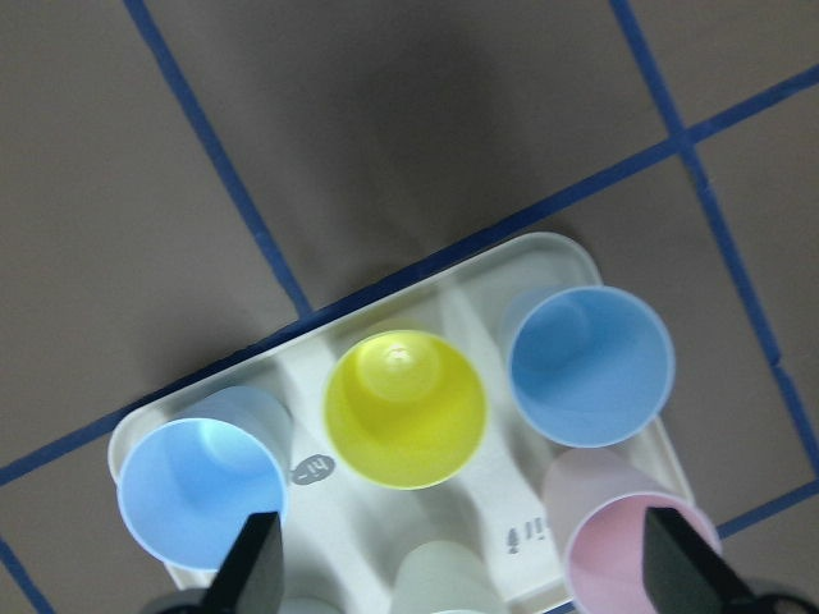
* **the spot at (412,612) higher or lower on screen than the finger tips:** Lower
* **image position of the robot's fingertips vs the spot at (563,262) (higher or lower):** Lower
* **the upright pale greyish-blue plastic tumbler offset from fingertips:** Right 3.2 in, then up 0.4 in, then forward 6.3 in
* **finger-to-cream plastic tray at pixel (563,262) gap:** 8.4 in
